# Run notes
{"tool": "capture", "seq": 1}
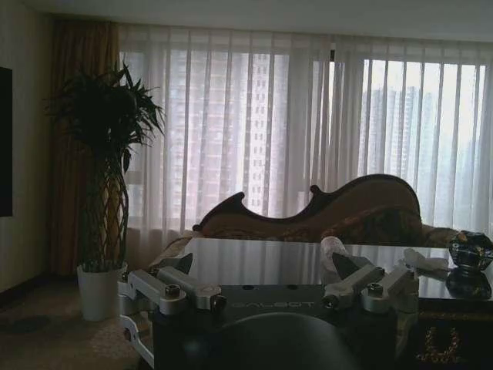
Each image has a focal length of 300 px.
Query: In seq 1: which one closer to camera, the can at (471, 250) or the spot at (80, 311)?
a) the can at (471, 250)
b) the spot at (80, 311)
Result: a)
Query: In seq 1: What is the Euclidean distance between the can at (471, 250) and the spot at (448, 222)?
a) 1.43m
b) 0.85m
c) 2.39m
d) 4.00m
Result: c)
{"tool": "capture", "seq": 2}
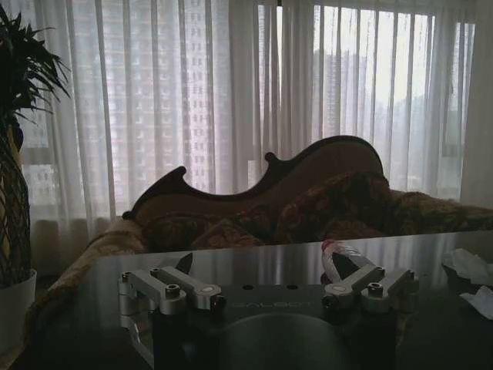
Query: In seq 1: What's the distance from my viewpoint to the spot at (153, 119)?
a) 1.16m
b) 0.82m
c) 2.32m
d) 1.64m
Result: c)
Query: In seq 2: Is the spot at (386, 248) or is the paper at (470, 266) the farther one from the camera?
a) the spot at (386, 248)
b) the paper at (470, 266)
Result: a)
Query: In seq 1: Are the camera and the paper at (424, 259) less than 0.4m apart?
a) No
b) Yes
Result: a)
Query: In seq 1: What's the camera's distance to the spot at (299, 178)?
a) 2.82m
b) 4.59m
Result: a)
